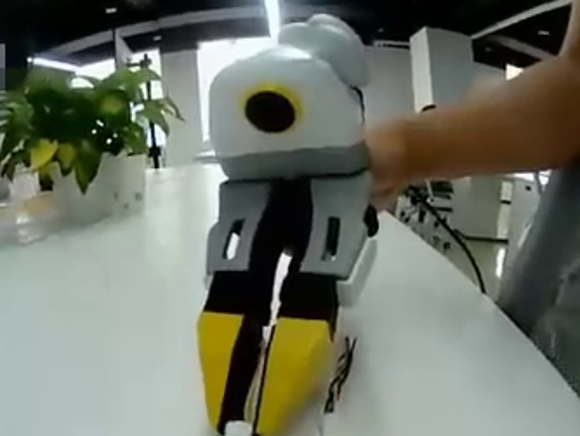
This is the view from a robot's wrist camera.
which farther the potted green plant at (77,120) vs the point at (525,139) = potted green plant at (77,120)
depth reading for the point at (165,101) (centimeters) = 72.2
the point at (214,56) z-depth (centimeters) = 548.4
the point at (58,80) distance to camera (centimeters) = 56.9
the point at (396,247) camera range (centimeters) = 44.1
